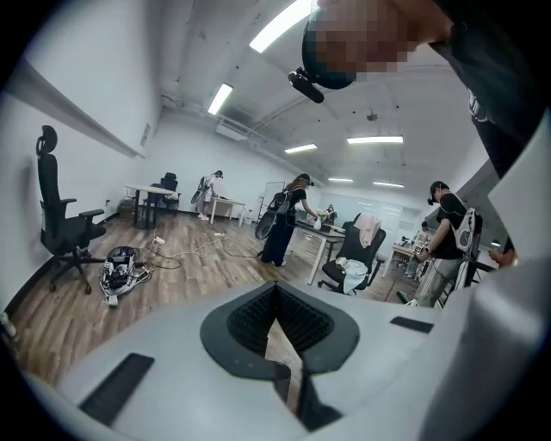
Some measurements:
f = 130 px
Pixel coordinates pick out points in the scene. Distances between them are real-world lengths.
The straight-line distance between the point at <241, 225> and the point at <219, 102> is 3.57 m.
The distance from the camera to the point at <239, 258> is 2.02 m.
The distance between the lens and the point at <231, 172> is 4.39 m.
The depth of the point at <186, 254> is 1.65 m.
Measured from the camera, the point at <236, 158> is 4.38 m away.
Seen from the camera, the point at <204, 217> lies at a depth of 3.73 m.
